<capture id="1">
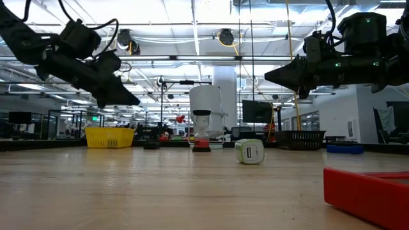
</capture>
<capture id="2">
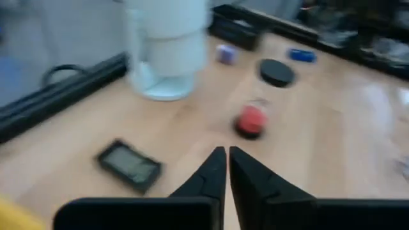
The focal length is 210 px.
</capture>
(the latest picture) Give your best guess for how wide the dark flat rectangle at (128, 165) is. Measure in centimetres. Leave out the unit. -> 3.1
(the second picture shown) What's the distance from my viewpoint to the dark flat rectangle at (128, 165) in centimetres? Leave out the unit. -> 20.2
